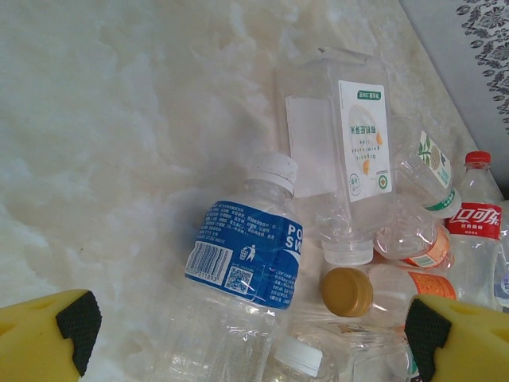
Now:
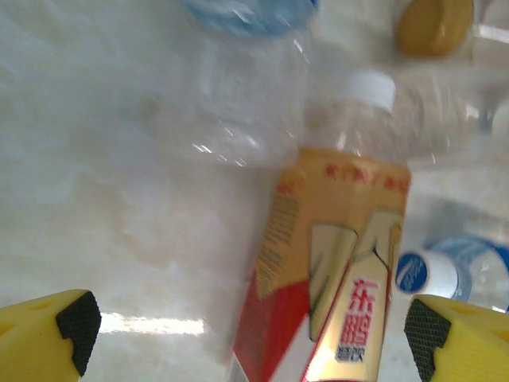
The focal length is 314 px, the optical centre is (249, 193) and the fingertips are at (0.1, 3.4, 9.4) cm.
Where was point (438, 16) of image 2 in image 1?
[354, 293]
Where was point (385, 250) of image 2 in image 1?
out of view
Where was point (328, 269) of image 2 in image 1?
out of view
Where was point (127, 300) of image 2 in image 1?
out of view
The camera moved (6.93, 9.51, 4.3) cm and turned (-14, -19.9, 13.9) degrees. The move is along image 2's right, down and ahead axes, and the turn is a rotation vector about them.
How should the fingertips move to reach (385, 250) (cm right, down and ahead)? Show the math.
Match in image 1: out of view, so can't triangulate
Depth ≈ 13.7 cm
Right of the camera = (x - centre x) · depth / focal length = (385 - 249) · 13.7 / 314 = 5.9 cm
Down from the camera = (y - centre y) · depth / focal length = (250 - 193) · 13.7 / 314 = 2.5 cm
From the fingertips = (right, down, depth) - fingertips = (5.9, 2.5, 13.7) - (0.1, 3.4, 9.4) = (5.8, -0.9, 4.3) cm
Between the fingers? no
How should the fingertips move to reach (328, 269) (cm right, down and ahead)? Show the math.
Match in image 1: out of view, so can't triangulate
Depth ≈ 13.3 cm
Right of the camera = (x - centre x) · depth / focal length = (328 - 249) · 13.3 / 314 = 3.3 cm
Down from the camera = (y - centre y) · depth / focal length = (269 - 193) · 13.3 / 314 = 3.2 cm
From the fingertips = (right, down, depth) - fingertips = (3.3, 3.2, 13.3) - (0.1, 3.4, 9.4) = (3.2, -0.2, 3.9) cm
Between the fingers? no
